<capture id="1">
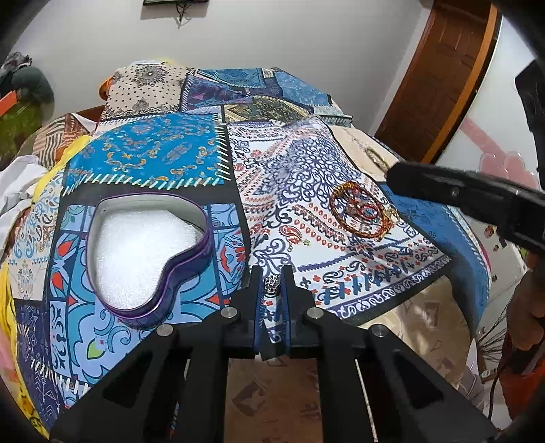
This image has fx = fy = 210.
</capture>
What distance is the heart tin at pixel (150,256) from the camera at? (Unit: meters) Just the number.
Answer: 0.124
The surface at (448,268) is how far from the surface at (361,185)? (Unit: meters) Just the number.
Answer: 0.126
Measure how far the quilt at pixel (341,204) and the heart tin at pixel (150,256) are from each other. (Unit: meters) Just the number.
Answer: 0.161
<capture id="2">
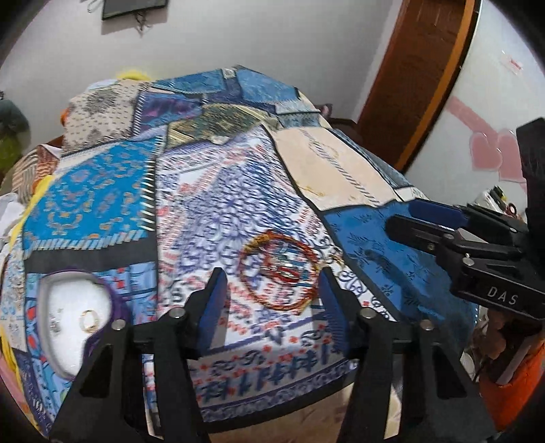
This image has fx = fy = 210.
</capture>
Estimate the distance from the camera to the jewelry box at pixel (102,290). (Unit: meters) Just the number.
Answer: 0.122
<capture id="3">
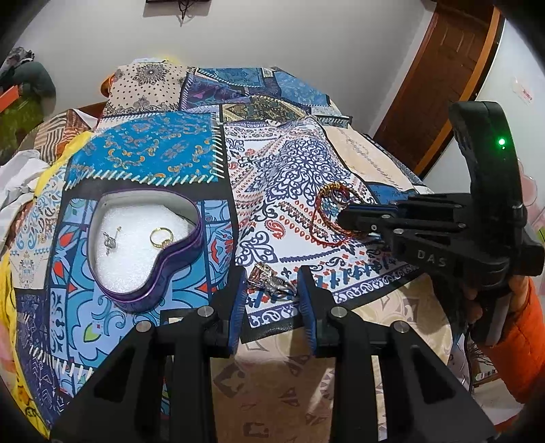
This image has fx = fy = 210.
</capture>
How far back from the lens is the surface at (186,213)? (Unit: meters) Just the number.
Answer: 0.165
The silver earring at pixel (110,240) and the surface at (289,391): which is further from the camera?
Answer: silver earring at pixel (110,240)
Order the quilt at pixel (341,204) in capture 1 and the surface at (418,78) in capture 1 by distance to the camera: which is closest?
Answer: quilt at pixel (341,204) in capture 1
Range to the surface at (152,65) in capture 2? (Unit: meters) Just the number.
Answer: 0.852
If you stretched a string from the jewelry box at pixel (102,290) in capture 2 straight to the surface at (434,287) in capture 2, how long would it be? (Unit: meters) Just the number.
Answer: 0.288
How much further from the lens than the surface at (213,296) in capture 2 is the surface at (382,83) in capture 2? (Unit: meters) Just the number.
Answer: 1.387
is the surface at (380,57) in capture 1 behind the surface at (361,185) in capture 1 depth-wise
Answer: Yes.
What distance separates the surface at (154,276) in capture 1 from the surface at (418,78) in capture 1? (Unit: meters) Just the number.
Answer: 2.294
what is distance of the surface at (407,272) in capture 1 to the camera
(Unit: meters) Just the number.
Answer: 0.128
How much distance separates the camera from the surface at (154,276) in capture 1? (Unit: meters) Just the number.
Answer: 0.112
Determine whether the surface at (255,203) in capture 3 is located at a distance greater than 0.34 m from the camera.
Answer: No.
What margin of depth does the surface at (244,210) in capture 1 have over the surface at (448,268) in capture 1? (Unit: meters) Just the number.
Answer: 0.075
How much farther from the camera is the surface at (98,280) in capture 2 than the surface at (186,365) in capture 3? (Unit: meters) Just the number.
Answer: 0.073
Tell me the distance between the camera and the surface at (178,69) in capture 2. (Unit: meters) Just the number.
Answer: 0.967
